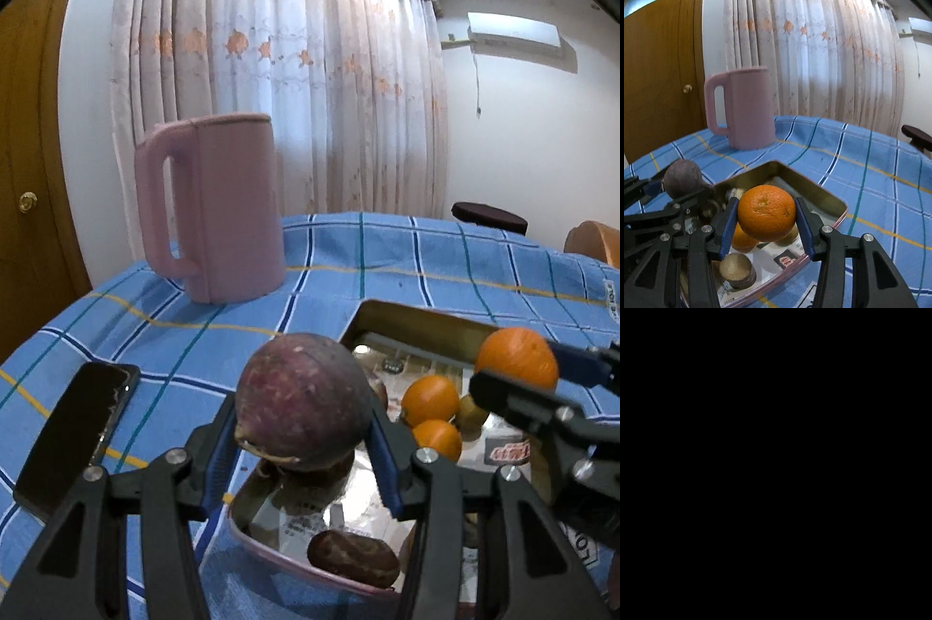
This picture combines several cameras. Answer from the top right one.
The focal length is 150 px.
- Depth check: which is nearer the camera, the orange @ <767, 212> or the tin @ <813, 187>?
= orange
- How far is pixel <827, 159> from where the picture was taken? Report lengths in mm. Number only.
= 326
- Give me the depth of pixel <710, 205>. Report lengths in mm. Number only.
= 171
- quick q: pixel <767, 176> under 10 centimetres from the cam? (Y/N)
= N
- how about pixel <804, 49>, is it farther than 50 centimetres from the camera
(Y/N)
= Y
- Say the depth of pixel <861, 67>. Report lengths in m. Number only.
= 1.070
